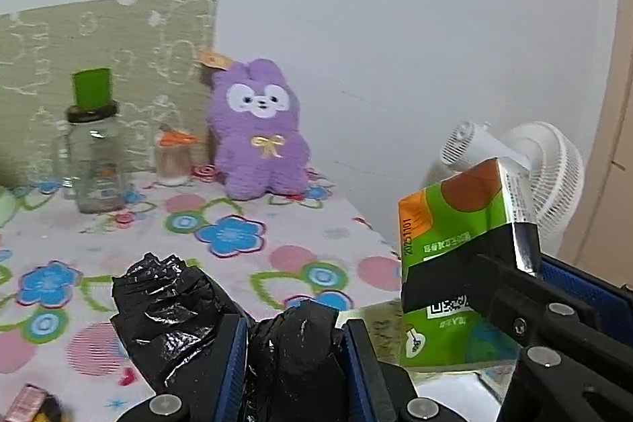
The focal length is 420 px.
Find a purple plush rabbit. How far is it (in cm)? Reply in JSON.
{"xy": [252, 113], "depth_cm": 56.6}
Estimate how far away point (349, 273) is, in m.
0.437
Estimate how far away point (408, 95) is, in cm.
75.4
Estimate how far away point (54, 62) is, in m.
0.529
